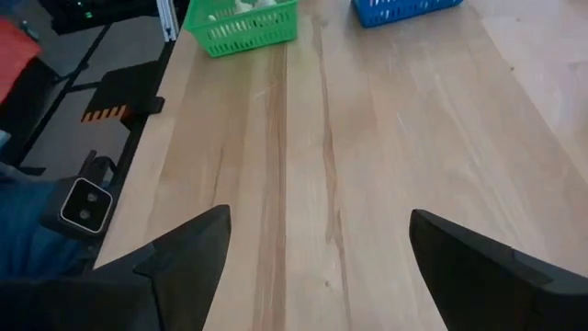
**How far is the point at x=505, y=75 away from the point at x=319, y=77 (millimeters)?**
roughly 192 millimeters

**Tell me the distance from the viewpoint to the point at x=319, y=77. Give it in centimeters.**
35.3 centimeters, roughly.

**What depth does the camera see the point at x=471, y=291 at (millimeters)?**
Looks like 75 millimeters.

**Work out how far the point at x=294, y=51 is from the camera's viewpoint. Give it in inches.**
The camera is 15.5 inches from the point at x=294, y=51.

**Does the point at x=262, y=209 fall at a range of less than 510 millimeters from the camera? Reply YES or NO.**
YES.

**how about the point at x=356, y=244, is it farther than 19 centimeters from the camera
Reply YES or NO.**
YES.

